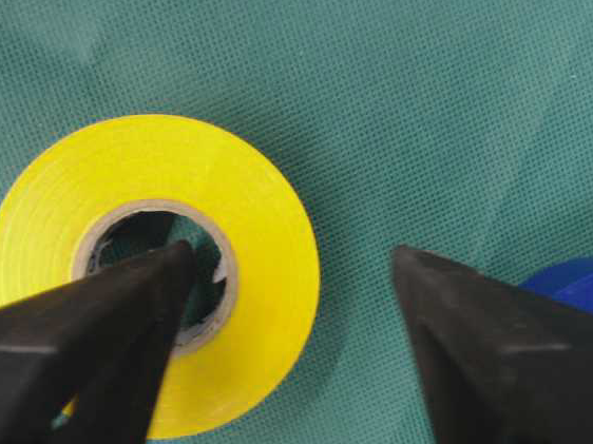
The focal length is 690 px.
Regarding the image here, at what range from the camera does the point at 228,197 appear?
0.505 ft

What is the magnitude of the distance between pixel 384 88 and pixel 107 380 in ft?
0.327

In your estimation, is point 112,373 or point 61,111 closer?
point 112,373

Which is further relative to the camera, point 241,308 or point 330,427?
point 330,427

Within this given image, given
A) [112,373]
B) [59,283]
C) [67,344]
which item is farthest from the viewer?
[59,283]

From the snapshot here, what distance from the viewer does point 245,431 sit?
0.580 feet

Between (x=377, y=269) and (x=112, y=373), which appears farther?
(x=377, y=269)

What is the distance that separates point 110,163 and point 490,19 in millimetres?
102

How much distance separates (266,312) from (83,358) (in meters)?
0.064

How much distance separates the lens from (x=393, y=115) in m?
0.176

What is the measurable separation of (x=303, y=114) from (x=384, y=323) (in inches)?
2.29

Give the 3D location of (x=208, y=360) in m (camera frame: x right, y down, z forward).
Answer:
(-0.020, 0.032, 0.155)

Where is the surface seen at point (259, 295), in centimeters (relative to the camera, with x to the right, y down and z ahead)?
(-0.9, 1.7, 15.6)

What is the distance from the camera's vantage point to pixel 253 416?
177 mm

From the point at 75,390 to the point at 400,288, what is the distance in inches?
2.94

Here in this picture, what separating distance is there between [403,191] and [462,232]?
0.76 inches

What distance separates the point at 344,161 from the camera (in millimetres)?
175

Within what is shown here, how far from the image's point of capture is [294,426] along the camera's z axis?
17.8 centimetres

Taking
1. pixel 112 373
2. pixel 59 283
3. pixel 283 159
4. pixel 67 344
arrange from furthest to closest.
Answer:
pixel 283 159 → pixel 59 283 → pixel 112 373 → pixel 67 344

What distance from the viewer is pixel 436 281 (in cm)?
12.2

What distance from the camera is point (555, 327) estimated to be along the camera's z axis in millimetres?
96

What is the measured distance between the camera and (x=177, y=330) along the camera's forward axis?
148 millimetres

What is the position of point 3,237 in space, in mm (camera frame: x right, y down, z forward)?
(-64, 3, 149)
